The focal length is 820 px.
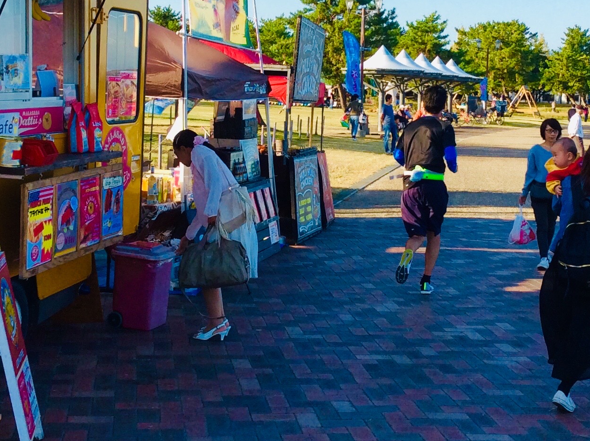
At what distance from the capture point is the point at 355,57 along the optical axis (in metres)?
13.6

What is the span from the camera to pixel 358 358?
616 centimetres

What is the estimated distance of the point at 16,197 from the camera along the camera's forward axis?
17.3 feet

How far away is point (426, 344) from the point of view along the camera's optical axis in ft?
21.4

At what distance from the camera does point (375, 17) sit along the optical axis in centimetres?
4870

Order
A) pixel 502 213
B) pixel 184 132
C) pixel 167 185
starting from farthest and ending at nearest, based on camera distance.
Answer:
1. pixel 502 213
2. pixel 167 185
3. pixel 184 132

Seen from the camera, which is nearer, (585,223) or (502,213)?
(585,223)

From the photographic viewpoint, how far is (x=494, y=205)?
1469 centimetres

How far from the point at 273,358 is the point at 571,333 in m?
2.10

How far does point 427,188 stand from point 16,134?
384cm

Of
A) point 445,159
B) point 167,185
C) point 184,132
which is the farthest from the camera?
point 167,185

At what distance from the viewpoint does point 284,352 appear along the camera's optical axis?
6238 mm

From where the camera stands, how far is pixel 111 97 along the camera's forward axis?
21.8 ft

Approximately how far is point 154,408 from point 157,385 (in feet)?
1.23

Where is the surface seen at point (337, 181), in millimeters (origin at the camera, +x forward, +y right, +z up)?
(17232, 885, 833)

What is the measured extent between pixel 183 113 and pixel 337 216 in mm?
4777

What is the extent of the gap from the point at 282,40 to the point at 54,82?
47531mm

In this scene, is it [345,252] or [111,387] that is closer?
[111,387]

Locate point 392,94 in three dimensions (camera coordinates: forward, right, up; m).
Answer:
(35.15, 4.21, 5.45)

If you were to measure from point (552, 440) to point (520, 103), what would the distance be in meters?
76.9

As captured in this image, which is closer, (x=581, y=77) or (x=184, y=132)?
(x=184, y=132)

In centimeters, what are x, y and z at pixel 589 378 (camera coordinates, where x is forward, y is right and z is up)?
(580, 202, -107)

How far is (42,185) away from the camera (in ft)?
16.6
